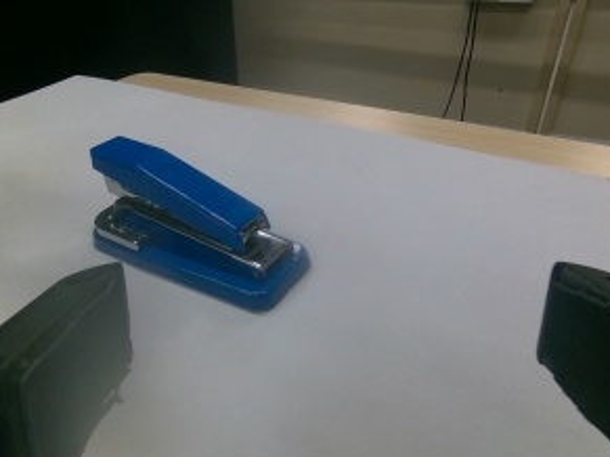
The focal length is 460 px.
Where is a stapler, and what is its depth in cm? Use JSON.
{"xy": [181, 227], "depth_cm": 24.8}
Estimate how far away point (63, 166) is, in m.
0.371
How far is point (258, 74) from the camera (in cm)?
168.4
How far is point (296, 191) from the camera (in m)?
0.315
